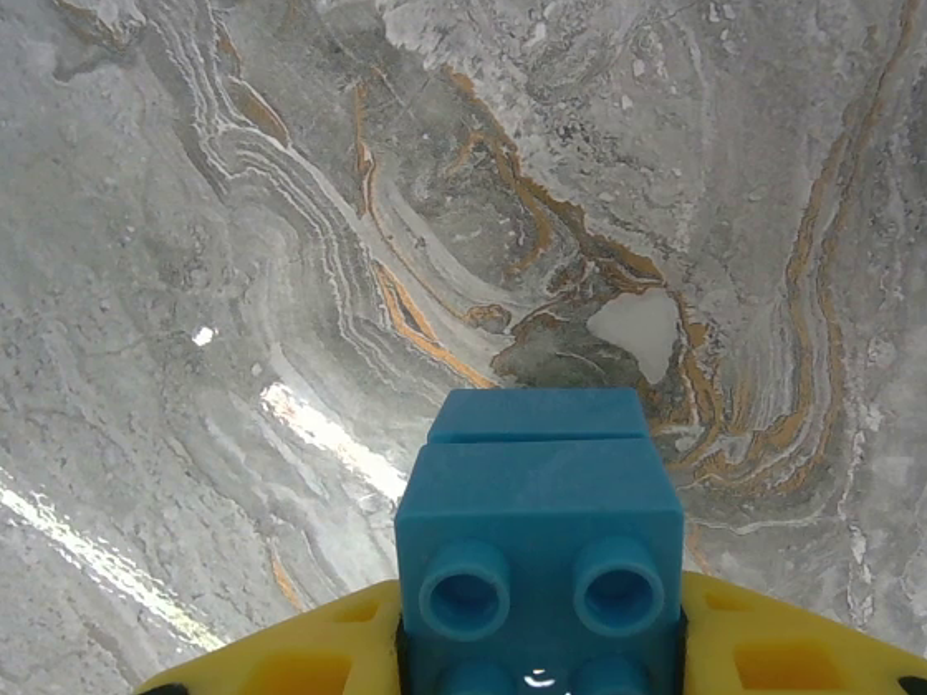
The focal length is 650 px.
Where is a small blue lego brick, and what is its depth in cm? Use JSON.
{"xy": [538, 541], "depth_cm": 7.1}
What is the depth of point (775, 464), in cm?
15.2
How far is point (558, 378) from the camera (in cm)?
14.9
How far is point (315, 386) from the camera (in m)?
0.152
